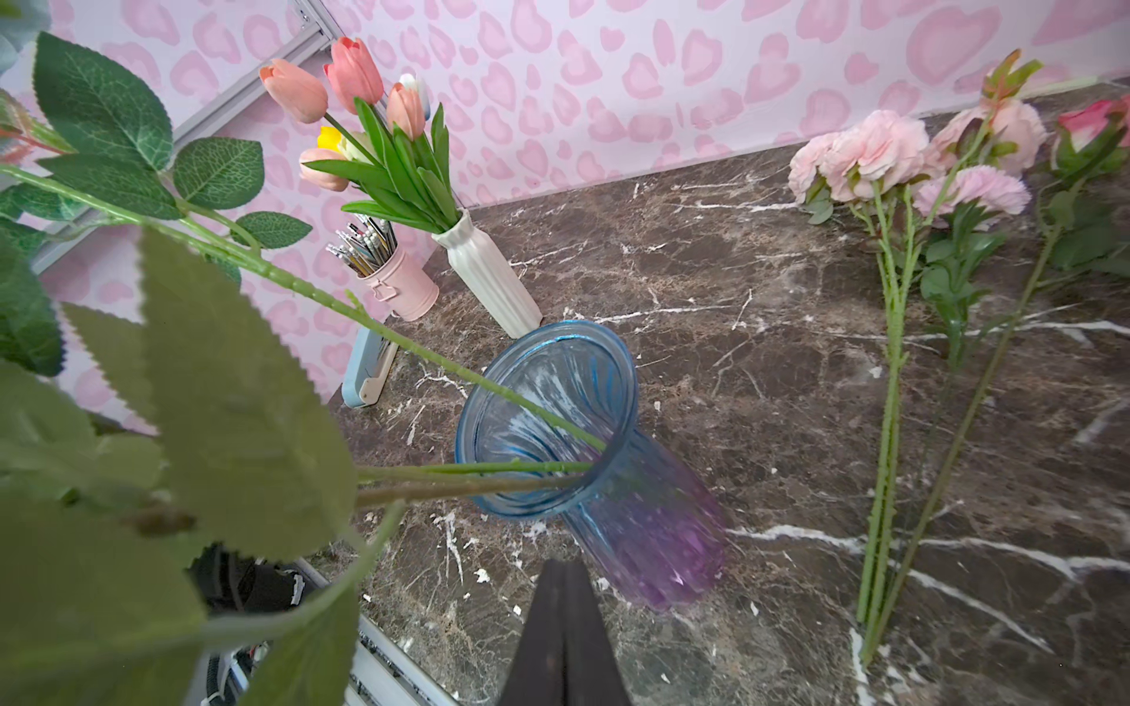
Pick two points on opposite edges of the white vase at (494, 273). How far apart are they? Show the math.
Actual span ~ 6.0 cm
Opposite edges: (471, 291), (508, 263)
Apparent span = sqrt((508 - 471)**2 + (291 - 263)**2) = 46 px
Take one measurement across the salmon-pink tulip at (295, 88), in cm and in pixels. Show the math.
Actual span ~ 3.3 cm
Opposite edges: (279, 104), (310, 74)
Apparent span = sqrt((310 - 279)**2 + (104 - 74)**2) = 43 px
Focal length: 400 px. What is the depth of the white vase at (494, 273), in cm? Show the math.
Distance from the camera = focal length * actual span / apparent span = 400 * 6.0 / 46 = 52.2 cm
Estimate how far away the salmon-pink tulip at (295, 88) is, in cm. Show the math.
Distance from the camera = focal length * actual span / apparent span = 400 * 3.3 / 43 = 30.7 cm
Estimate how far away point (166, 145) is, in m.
0.170
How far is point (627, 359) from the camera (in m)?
0.188
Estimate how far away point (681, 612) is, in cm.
30.8
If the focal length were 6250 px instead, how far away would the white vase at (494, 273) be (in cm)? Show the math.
Distance from the camera = focal length * actual span / apparent span = 6250 * 6.0 / 46 = 815.2 cm
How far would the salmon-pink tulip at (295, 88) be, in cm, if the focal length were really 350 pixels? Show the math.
Distance from the camera = focal length * actual span / apparent span = 350 * 3.3 / 43 = 26.9 cm
